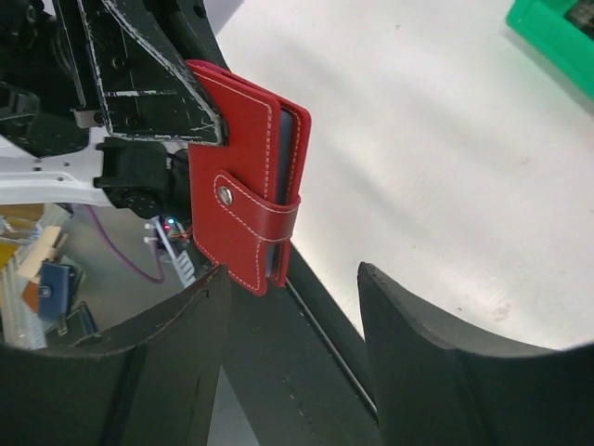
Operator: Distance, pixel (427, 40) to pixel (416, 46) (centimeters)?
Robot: about 1.3 centimeters
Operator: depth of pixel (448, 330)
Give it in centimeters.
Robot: about 8.1 centimeters
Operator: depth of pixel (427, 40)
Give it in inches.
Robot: about 16.1 inches
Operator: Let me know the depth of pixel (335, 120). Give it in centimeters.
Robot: about 44.9 centimeters
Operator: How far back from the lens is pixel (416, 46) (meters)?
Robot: about 0.415 meters
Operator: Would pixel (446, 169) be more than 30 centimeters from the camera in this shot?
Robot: yes
